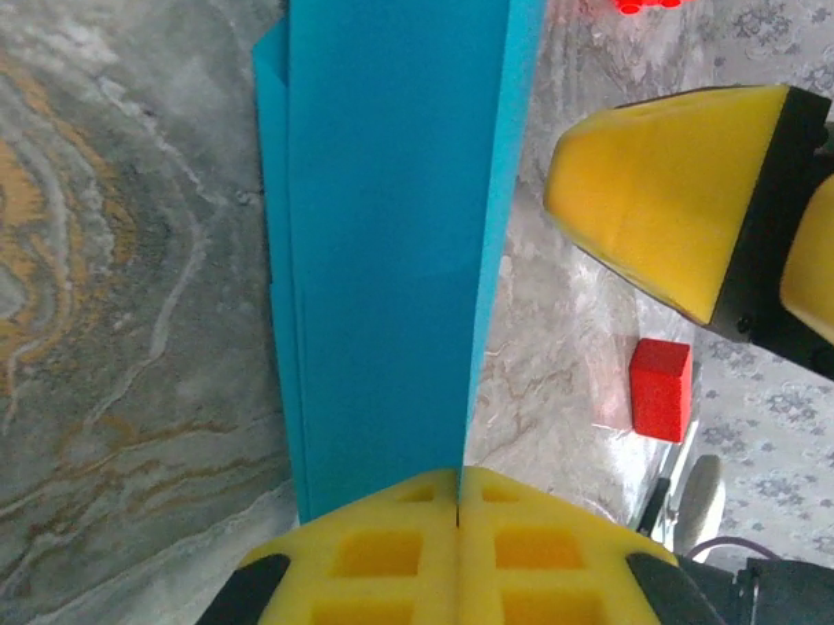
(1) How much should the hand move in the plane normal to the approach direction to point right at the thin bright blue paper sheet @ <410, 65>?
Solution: 0.6 centimetres left, 6.8 centimetres up
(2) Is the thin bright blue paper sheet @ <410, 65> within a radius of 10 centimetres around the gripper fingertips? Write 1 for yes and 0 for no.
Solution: 1
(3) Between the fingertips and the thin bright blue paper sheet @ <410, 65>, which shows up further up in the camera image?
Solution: the thin bright blue paper sheet @ <410, 65>
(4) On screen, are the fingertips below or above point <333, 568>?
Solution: above
